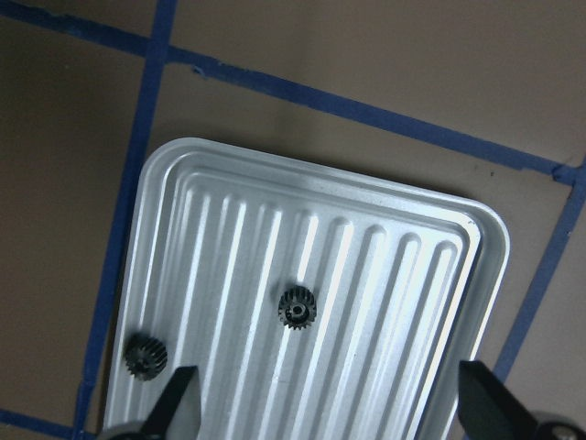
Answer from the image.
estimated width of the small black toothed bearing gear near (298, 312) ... 0.8 inches
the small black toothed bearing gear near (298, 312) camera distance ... 9.3 inches
